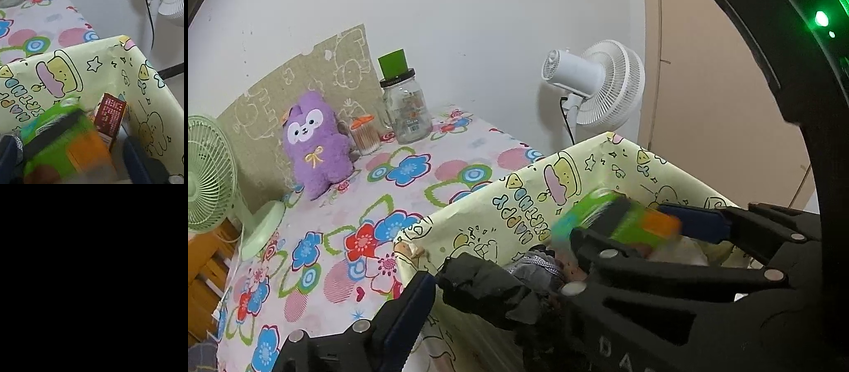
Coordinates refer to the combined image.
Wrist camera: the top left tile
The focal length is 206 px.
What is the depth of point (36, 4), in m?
0.450
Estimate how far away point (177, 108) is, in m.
0.109
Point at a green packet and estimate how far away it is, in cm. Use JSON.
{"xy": [64, 146], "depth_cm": 11.2}
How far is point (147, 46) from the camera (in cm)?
89.8
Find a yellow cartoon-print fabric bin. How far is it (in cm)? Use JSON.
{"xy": [171, 106], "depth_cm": 11.2}
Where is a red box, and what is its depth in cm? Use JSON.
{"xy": [110, 117], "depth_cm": 15.8}
